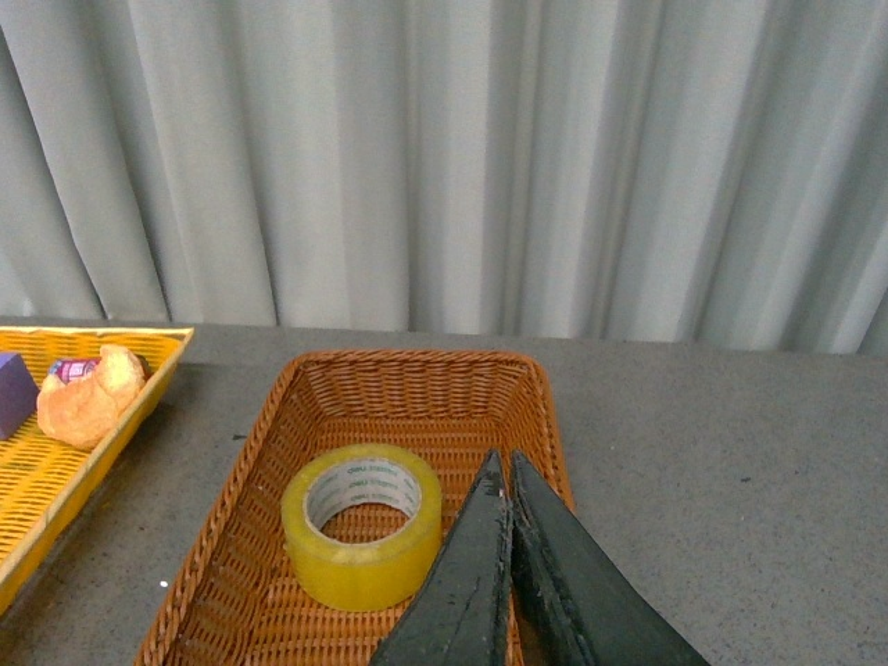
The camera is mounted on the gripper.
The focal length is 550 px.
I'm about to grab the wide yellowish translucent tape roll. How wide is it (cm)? Side to side, the width of the wide yellowish translucent tape roll is about 10.2 centimetres.
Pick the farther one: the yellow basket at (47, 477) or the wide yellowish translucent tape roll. Seen from the camera, of the yellow basket at (47, 477) and the wide yellowish translucent tape roll the further one is the yellow basket.
